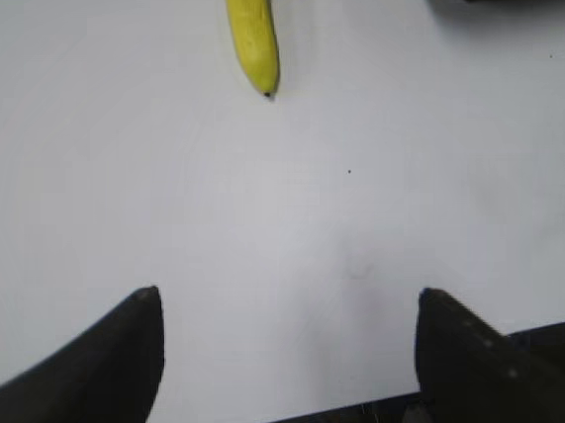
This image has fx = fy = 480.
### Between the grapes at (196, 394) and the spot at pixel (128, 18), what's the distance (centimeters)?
No grapes in view.

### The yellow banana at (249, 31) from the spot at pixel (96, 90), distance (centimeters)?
13.5

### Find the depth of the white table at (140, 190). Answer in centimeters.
37.2

